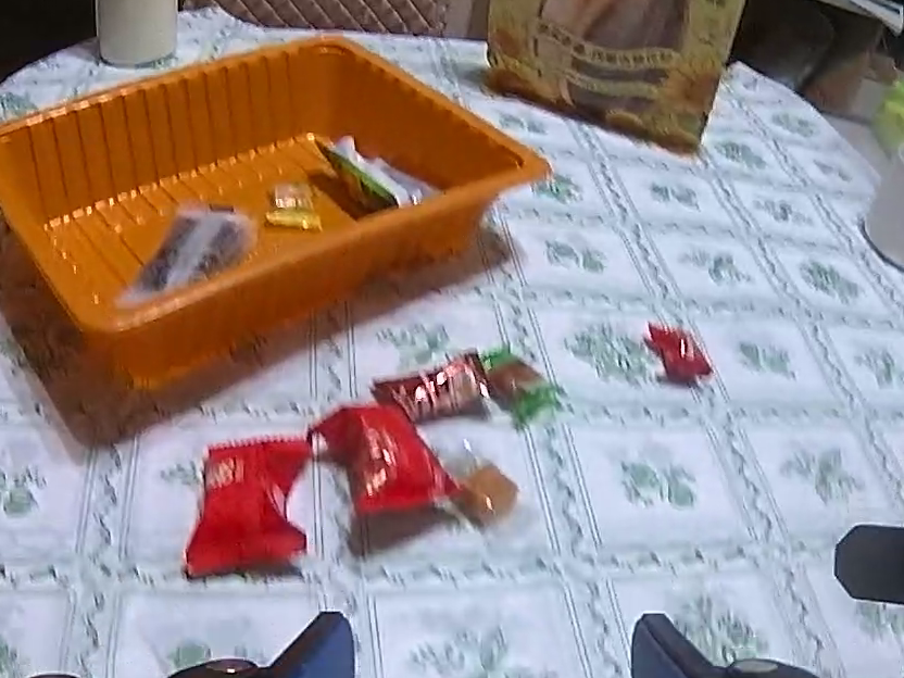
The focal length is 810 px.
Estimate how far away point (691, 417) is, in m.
0.417
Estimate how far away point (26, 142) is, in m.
0.382
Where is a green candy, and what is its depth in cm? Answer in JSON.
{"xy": [524, 387], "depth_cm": 38.5}
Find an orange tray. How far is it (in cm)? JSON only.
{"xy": [105, 126], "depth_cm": 41.4}
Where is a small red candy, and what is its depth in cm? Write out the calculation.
Location: (678, 351)
Opposite edges: (662, 324), (696, 385)
Apparent span = √((696 - 662)² + (385 - 324)²) = 70 px
True span ≈ 3.8 cm
Distance = focal length · true span / apparent span = 810 · 3.8 / 70 = 44.0 cm
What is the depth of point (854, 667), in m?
0.330
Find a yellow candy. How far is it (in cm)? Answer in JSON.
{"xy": [292, 200], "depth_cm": 45.3}
